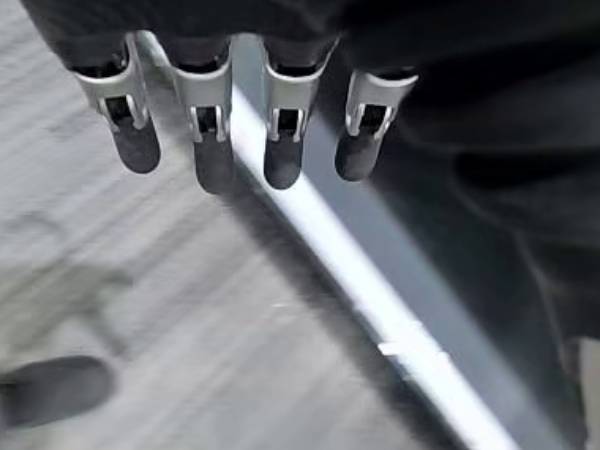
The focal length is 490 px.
Measure the straight-line distance from the surface at (x=280, y=430) to the surface at (x=209, y=128). Measure in cm. Just the number.
51.6
Give me the depth of the surface at (x=209, y=128). Measure in cm. Just the number.
15.3
From the camera, how far is the surface at (x=201, y=324)? Measure in cm. Just the number.
57.6
Which is farther away in this picture, the surface at (x=280, y=430) or the surface at (x=15, y=333)?
surface at (x=280, y=430)
The surface at (x=237, y=360) is less than 100 cm from camera, true? Answer yes or no.
Yes.
